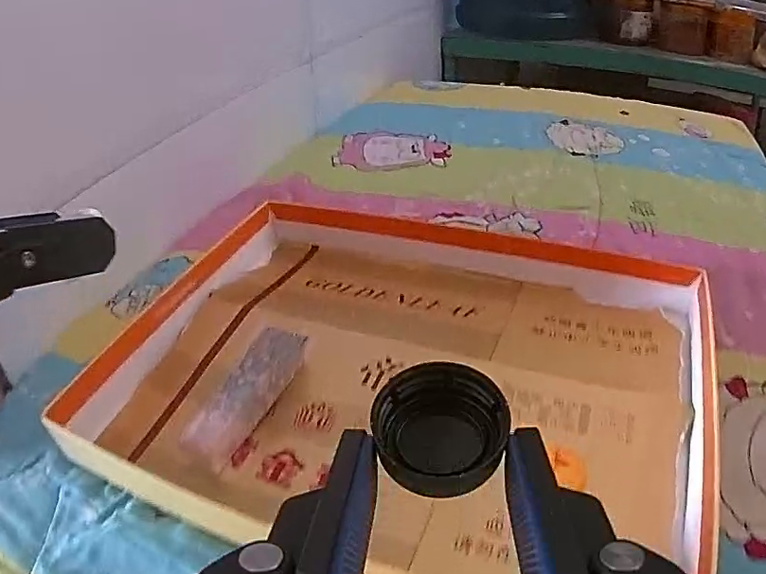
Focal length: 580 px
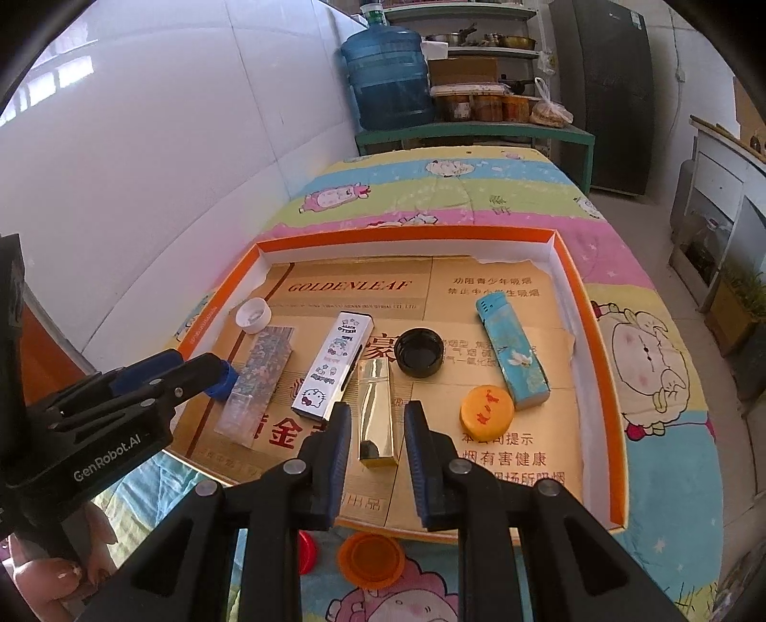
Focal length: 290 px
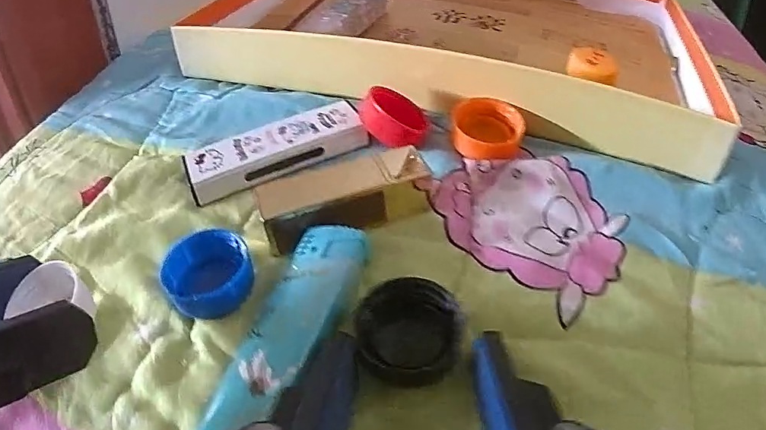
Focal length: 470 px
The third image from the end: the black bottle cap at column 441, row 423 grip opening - 3.0 cm
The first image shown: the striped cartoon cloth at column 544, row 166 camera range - 52.8 cm
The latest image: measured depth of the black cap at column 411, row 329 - 12.8 cm
